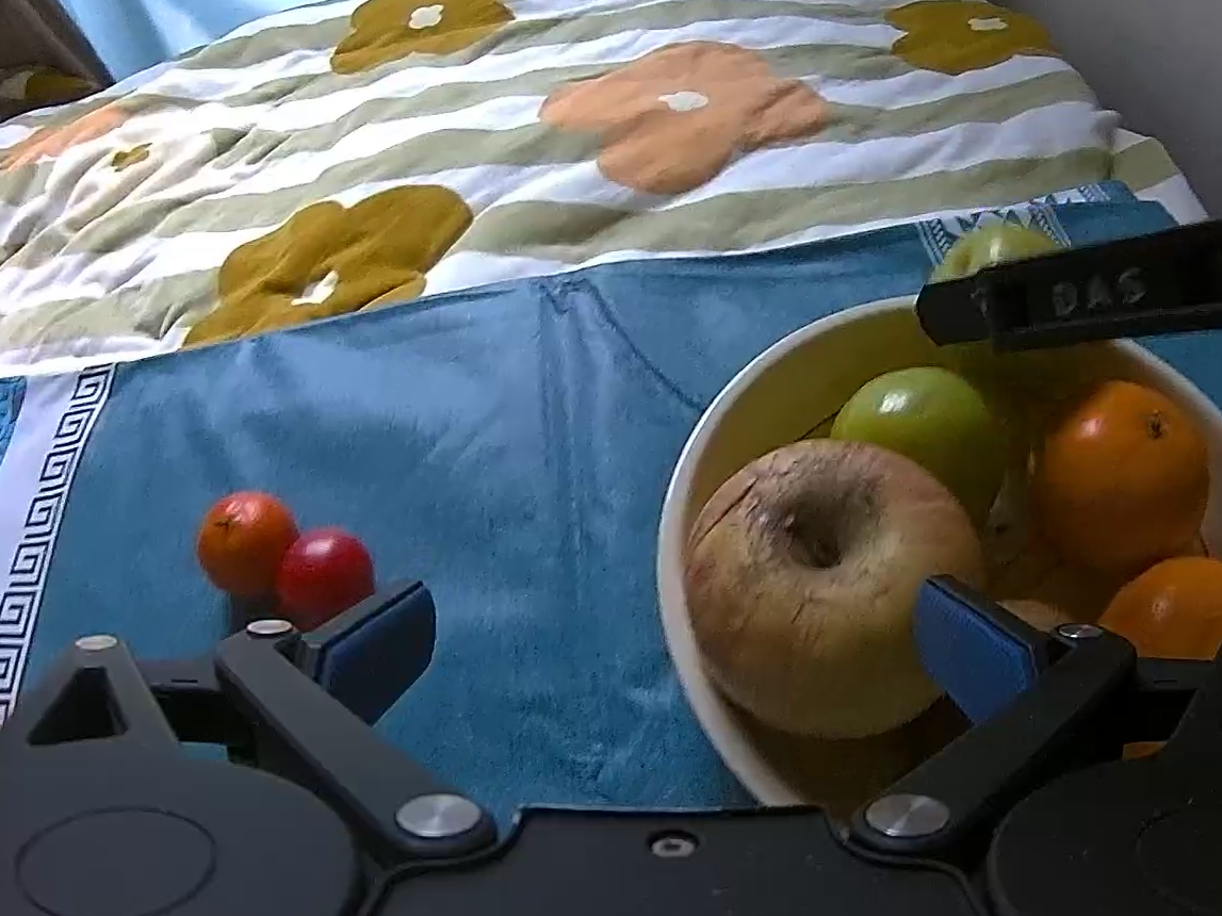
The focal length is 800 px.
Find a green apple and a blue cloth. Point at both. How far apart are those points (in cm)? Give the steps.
Green apple: pixel (922, 420), depth ≈ 20.7 cm
Blue cloth: pixel (495, 436), depth ≈ 28.0 cm
Gap across the image ≈ 13.1 cm
Depth gap = 28.0 − 20.7 = 7.3 cm
Straight-line distance = √(gap across the image² + depth gap²) = √(13.1² + 7.3²) = 15.0 cm
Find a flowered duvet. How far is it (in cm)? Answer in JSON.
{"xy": [581, 116], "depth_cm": 76.3}
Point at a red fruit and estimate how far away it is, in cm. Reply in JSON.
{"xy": [325, 574], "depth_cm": 22.2}
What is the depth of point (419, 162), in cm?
71.7
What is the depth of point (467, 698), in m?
0.217
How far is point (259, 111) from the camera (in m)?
0.876
